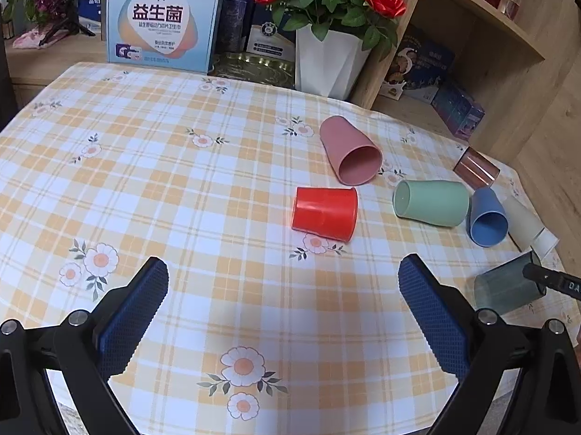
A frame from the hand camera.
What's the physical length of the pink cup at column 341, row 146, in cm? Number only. 11.4
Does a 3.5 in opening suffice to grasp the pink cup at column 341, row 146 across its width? yes
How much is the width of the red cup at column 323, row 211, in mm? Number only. 67
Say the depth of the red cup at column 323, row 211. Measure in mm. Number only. 301
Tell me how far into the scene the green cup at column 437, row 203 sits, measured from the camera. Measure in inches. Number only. 14.2
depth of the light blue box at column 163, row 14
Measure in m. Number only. 0.516
